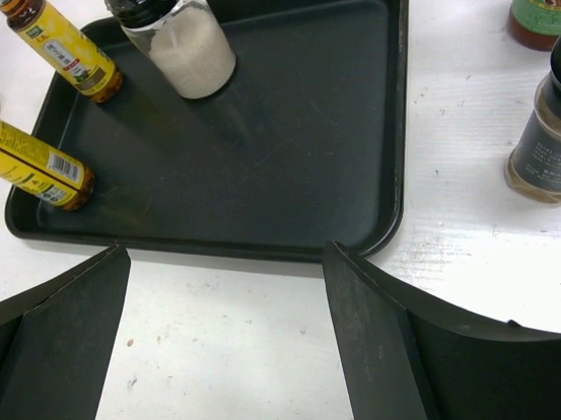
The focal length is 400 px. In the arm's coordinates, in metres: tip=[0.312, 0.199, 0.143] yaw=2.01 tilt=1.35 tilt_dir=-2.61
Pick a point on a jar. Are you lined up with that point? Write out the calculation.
Jar: pixel (162, 12)
Going straight down, the gripper lands at: (310, 311)
Gap right in the image ≈ -0.058 m
Gap up in the image ≈ 0.187 m
Image right, in the arm's axes = (cos(yaw), sin(yaw)) = (cos(2.01), sin(2.01)) = (-0.425, 0.905)
Image up, in the arm's axes = (-sin(yaw), cos(yaw)) = (-0.905, -0.425)
Move = gap right × image right + gap up × image up = -0.058 × (-0.425, 0.905) + 0.187 × (-0.905, -0.425) = (-0.145, -0.132) m
New position = tip + move = (0.312, 0.199) + (-0.145, -0.132) = (0.167, 0.067) m
Distance to move = √((-0.145)² + (-0.132)²) = 0.196 m
Lined up (within 0.02 m)? 0.196 ≥ 0.02, so no
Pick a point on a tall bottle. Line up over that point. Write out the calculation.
Tall bottle: pixel (75, 56)
Going straight down, the gripper lands at: (310, 311)
Gap right in the image ≈ -0.171 m
Gap up in the image ≈ 0.224 m
Image right, in the arm's axes = (cos(yaw), sin(yaw)) = (cos(2.01), sin(2.01)) = (-0.425, 0.905)
Image up, in the arm's axes = (-sin(yaw), cos(yaw)) = (-0.905, -0.425)
Move = gap right × image right + gap up × image up = -0.171 × (-0.425, 0.905) + 0.224 × (-0.905, -0.425) = (-0.130, -0.250) m
New position = tip + move = (0.312, 0.199) + (-0.130, -0.250) = (0.182, -0.051) m
Distance to move = √((-0.130)² + (-0.250)²) = 0.282 m
Lined up before moving (within 0.02 m)? 0.282 ≥ 0.02, so no
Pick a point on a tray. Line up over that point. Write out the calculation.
Tray: pixel (278, 166)
Going straight down, the gripper lands at: (310, 311)
Gap right in the image ≈ -0.012 m
Gap up in the image ≈ 0.105 m
Image right, in the arm's axes = (cos(yaw), sin(yaw)) = (cos(2.01), sin(2.01)) = (-0.425, 0.905)
Image up, in the arm's axes = (-sin(yaw), cos(yaw)) = (-0.905, -0.425)
Move = gap right × image right + gap up × image up = -0.012 × (-0.425, 0.905) + 0.105 × (-0.905, -0.425) = (-0.090, -0.055) m
New position = tip + move = (0.312, 0.199) + (-0.090, -0.055) = (0.222, 0.144) m
Distance to move = √((-0.090)² + (-0.055)²) = 0.105 m
Lined up before moving (within 0.02 m)? 0.105 ≥ 0.02, so no
